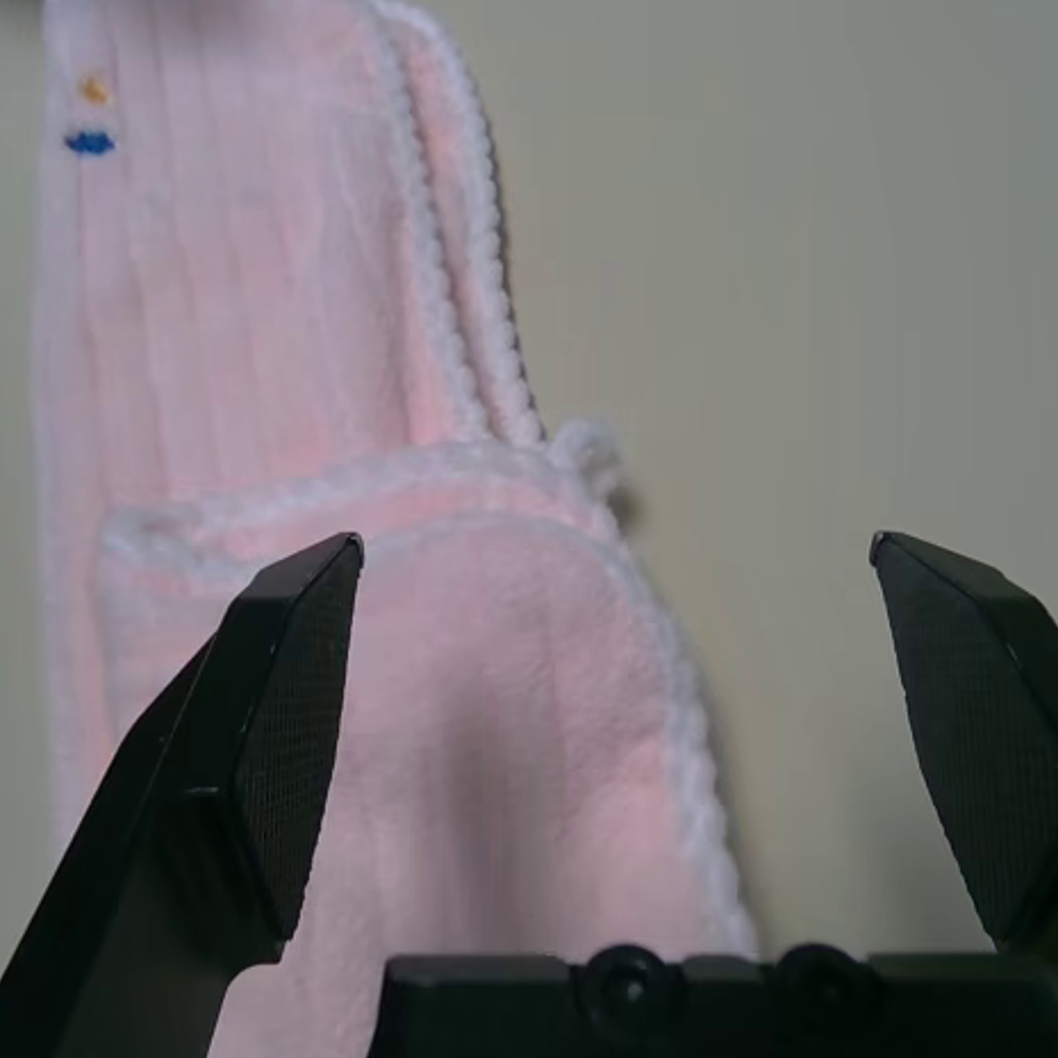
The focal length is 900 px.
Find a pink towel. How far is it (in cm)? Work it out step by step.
Location: (278, 356)
Endpoints: (44, 548), (593, 428)
Size in the image = sqrt((593 - 44)**2 + (548 - 428)**2) = 562 px
Actual size ~ 14.5 cm
Distance = focal length * actual size / size in the image = 900 * 14.5 / 562 = 23.2 cm
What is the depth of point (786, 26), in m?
0.29
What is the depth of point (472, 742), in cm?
19.0
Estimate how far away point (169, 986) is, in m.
0.08
